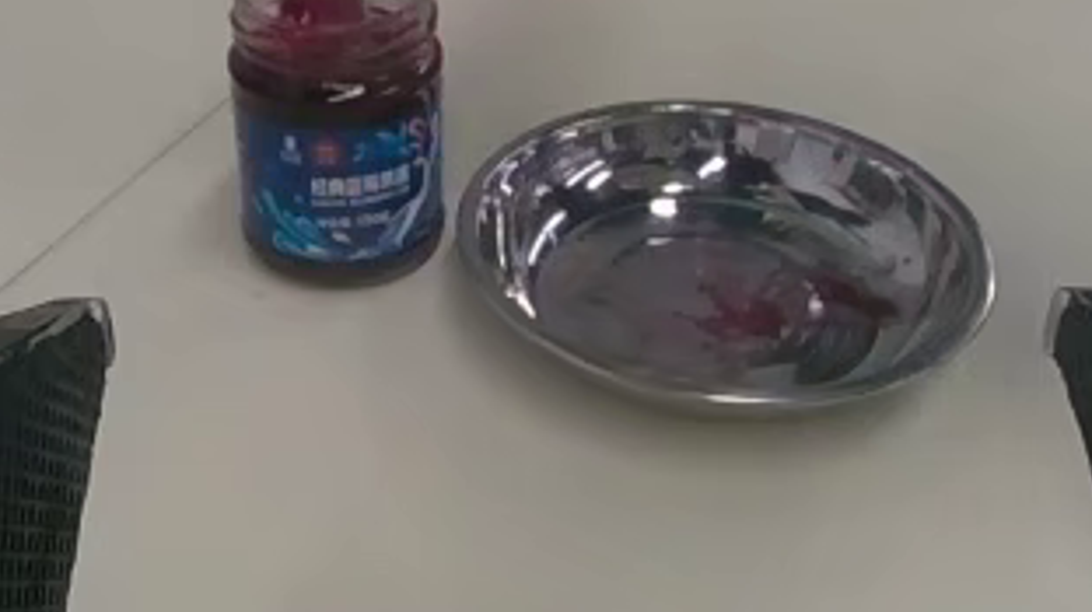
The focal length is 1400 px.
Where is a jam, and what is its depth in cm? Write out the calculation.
Location: (337, 92)
Edges: (237, 118), (440, 113)
Size in pixels = sqrt((440 - 237)^2 + (118 - 113)^2) = 203 px
Physical size: about 5.2 cm
Depth = focal length * physical size / size in pixels = 1400 * 5.2 / 203 = 35.9 cm
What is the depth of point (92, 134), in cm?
45.1
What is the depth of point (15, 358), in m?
0.084
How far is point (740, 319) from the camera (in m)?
0.361
